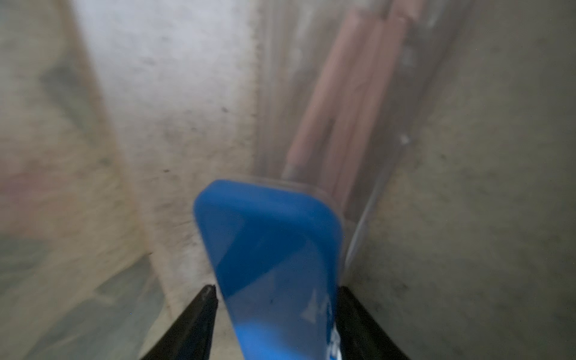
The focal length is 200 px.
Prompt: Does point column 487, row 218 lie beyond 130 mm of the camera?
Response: no

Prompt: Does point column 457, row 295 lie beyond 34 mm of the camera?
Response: yes

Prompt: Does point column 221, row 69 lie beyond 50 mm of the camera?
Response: yes

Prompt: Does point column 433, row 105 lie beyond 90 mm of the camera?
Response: no

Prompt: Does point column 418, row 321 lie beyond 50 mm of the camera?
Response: yes

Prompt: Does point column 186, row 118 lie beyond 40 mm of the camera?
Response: yes

